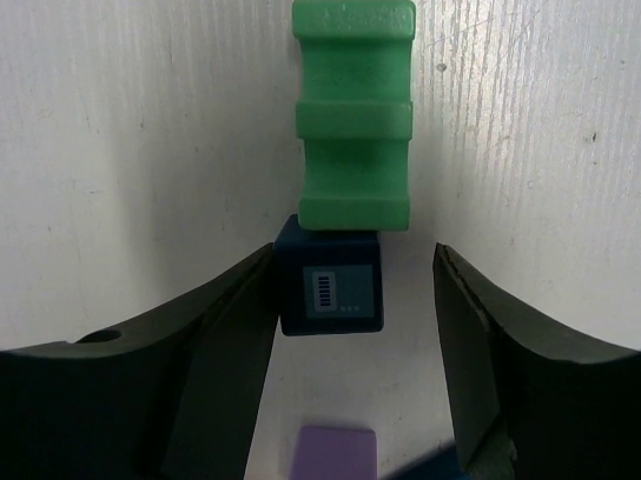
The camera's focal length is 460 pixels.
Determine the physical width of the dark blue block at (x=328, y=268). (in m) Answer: 0.028 meters
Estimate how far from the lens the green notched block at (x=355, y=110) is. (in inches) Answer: 4.7 inches
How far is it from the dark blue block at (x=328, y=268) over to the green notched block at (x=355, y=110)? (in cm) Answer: 4.3 centimeters
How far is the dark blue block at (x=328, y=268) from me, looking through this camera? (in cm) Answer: 12.4 centimeters
